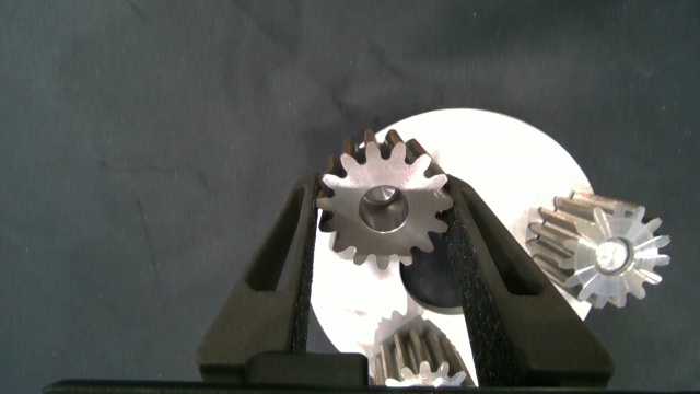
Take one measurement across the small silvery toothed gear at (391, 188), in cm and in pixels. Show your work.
Actual size: about 4.5 cm
Opposite edges: (355, 261), (415, 141)
Size in pixels = sqrt((415 - 355)^2 + (261 - 141)^2) = 134 px
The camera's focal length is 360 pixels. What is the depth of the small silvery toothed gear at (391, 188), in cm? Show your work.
Depth = focal length * actual size / size in pixels = 360 * 4.5 / 134 = 12.1 cm
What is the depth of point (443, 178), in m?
0.109
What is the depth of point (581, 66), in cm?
15.9
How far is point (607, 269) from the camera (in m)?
0.132
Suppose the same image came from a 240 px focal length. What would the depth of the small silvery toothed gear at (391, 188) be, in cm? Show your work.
Depth = focal length * actual size / size in pixels = 240 * 4.5 / 134 = 8.1 cm
